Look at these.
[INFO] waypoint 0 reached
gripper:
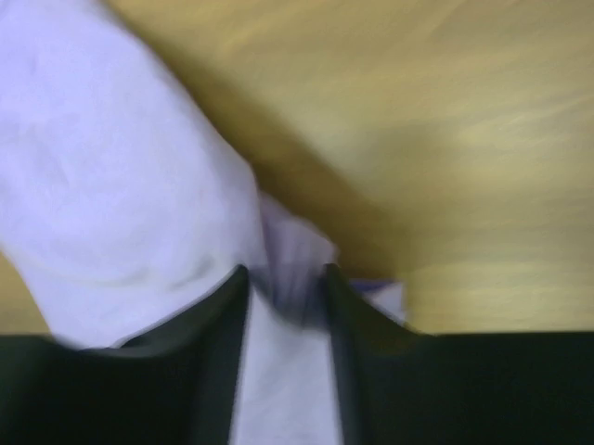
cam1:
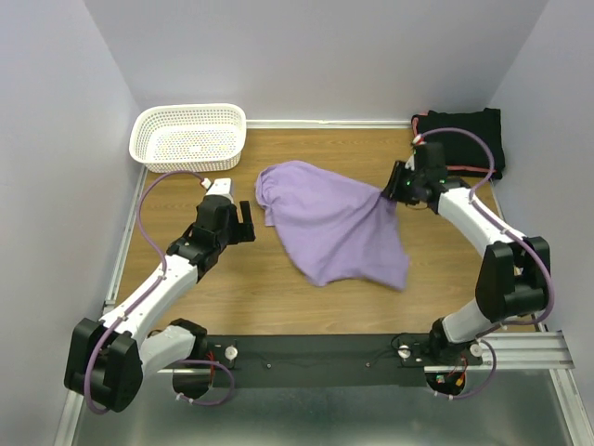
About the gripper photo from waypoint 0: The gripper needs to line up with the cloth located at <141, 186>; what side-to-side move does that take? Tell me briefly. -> Looks like 107 mm left.
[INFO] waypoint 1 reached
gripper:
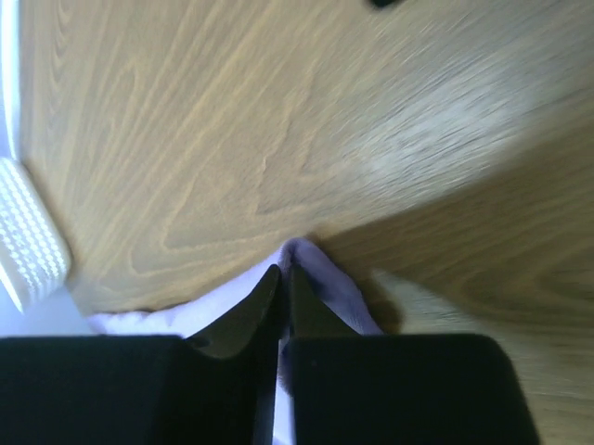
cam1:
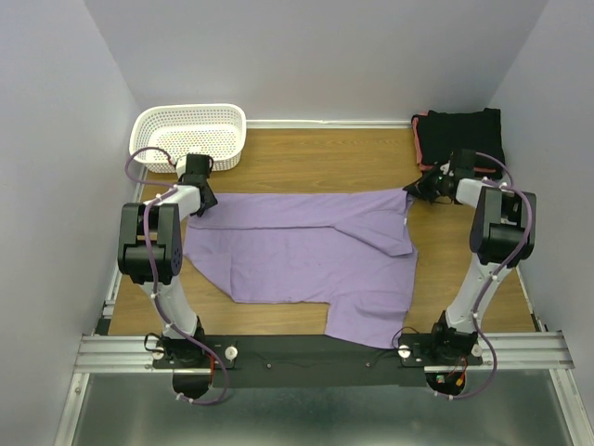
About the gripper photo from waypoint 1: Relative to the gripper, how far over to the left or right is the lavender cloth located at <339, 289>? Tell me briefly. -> 22 mm right, more or less.
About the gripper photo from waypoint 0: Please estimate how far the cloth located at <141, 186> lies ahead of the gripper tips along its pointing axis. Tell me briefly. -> 109 mm.
